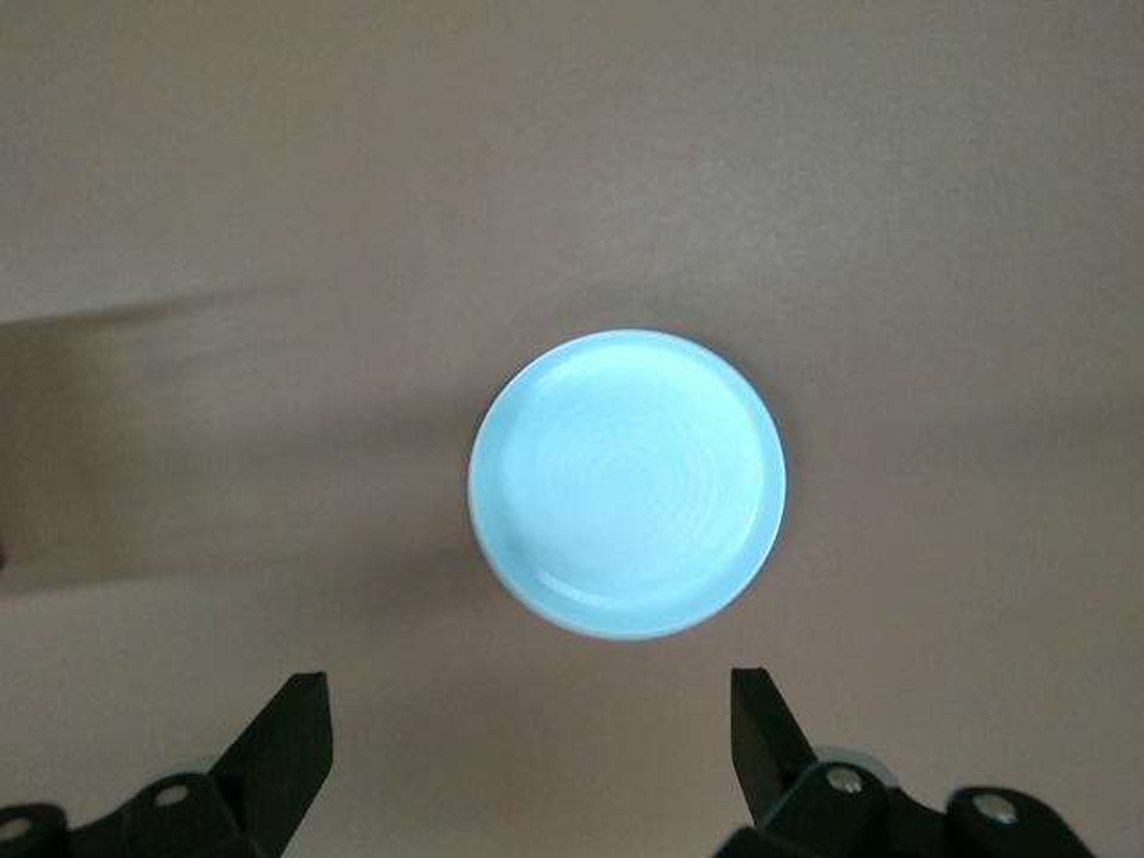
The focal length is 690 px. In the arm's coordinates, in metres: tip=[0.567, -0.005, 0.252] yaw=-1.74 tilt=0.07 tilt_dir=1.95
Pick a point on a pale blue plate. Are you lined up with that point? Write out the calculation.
Pale blue plate: pixel (630, 474)
Spot straight below the gripper: (581, 465)
Error right in the picture ≈ 0.028 m
Error up in the picture ≈ -0.006 m
Picture right, in the arm's axes = (cos(yaw), sin(yaw)) = (cos(-1.74), sin(-1.74)) = (-0.168, -0.986)
Picture up, in the arm's axes = (-sin(yaw), cos(yaw)) = (0.986, -0.168)
Move = error right · picture right + error up · picture up = 0.028 · (-0.168, -0.986) + (-0.006) · (0.986, -0.168) = (-0.011, -0.027) m
Goal = tip + move = (0.567, -0.005) + (-0.011, -0.027) = (0.556, -0.032) m
Length of the move = √((-0.011)² + (-0.027)²) = 0.029 m
Lined up (within 0.02 m)? 0.029 ≥ 0.02, so no
